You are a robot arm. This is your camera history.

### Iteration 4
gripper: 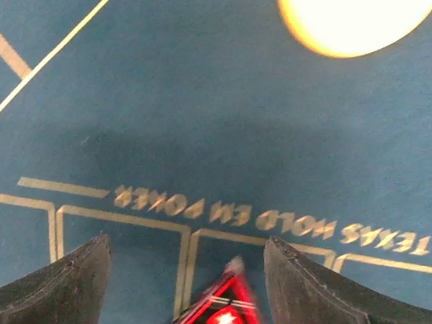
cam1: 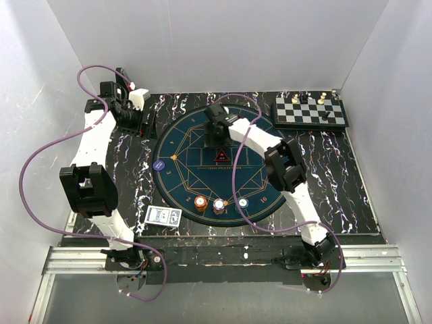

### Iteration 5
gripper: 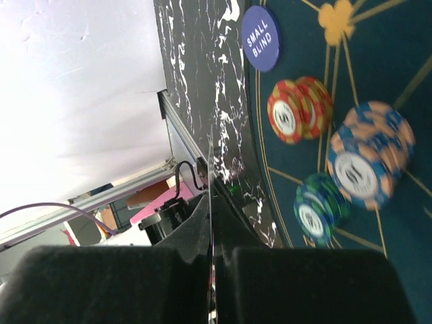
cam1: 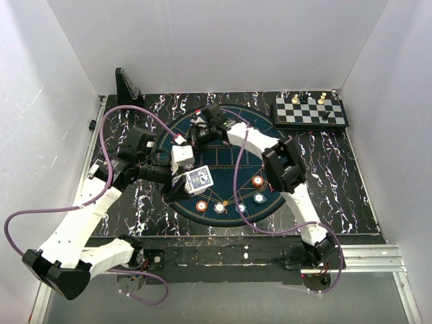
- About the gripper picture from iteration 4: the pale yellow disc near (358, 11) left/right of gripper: Right.
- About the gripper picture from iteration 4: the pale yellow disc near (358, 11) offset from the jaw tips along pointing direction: 3.7 centimetres.
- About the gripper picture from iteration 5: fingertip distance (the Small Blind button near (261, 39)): 13.1 centimetres.
